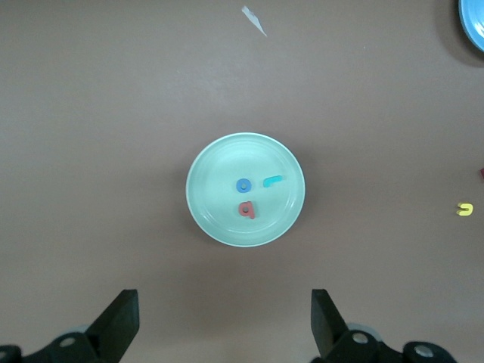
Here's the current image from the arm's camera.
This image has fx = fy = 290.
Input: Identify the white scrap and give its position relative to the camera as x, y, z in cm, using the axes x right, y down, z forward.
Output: (1.1, -26.4, 45.1)
